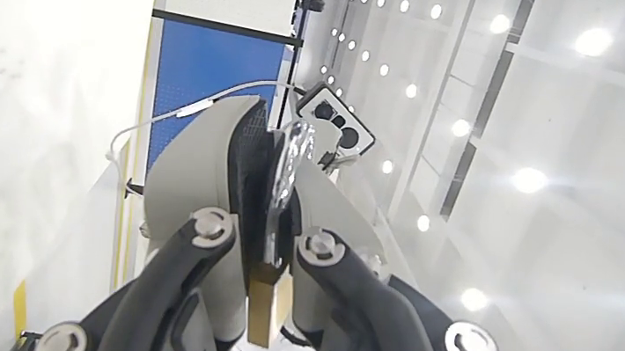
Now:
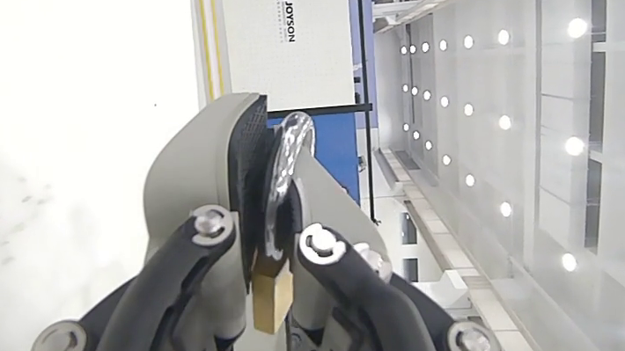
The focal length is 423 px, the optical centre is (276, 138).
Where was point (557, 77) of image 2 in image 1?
[468, 63]
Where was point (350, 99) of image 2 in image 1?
[284, 30]
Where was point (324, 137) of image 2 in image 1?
[249, 59]
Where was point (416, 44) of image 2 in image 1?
out of view
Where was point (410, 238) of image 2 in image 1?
hidden
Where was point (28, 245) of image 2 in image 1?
out of view
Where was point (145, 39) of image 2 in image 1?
out of view
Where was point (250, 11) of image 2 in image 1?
out of view
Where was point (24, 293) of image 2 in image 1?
out of view
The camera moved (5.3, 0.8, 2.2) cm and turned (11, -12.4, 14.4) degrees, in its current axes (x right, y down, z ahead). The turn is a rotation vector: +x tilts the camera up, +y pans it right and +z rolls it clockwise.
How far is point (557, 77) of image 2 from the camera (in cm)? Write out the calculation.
Match in image 1: (468, 63)
Lens distortion: too large to triangulate
Estimated depth ≈ 439.4 cm
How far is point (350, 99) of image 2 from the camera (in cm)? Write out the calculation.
Match in image 1: (284, 30)
Lens distortion: small
With the camera's turn undone = (284, 30) rotated by (-11, 12.4, -14.4) degrees = (358, 101)
Parallax in x = 358 - 350 = 8 px, too small to triangulate
Estimated depth ≈ 285.9 cm
